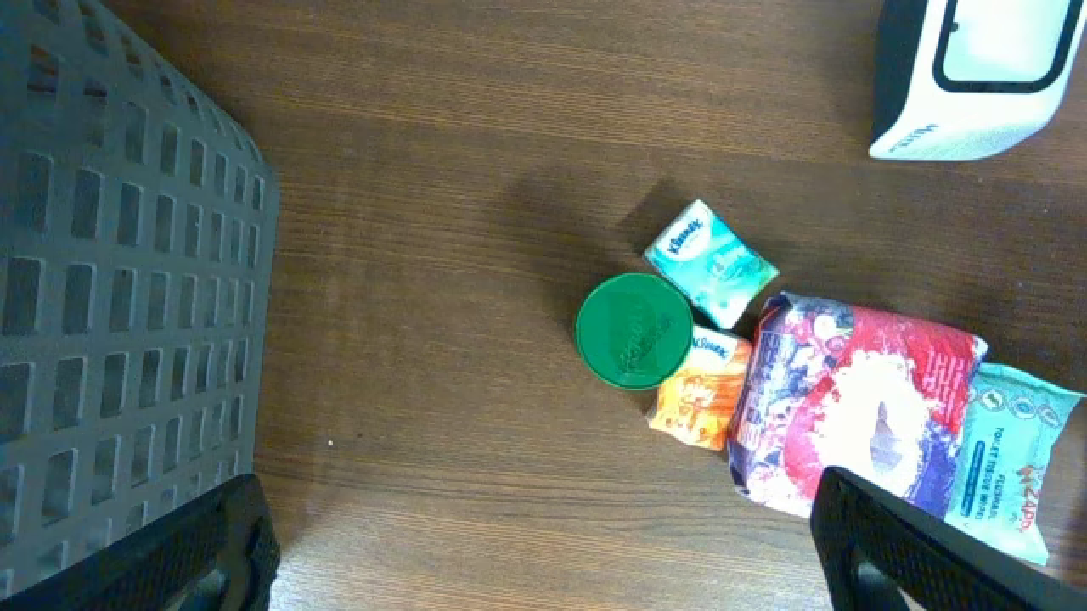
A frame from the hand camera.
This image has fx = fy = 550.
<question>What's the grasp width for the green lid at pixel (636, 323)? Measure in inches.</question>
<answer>2.5 in.</answer>
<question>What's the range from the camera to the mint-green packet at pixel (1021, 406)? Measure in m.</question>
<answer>0.342 m.</answer>
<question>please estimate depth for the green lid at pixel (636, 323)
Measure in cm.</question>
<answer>31.0 cm.</answer>
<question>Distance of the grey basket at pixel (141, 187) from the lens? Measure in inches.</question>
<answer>9.8 in.</answer>
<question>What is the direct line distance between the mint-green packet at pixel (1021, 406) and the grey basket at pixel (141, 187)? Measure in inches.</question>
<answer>19.9 in.</answer>
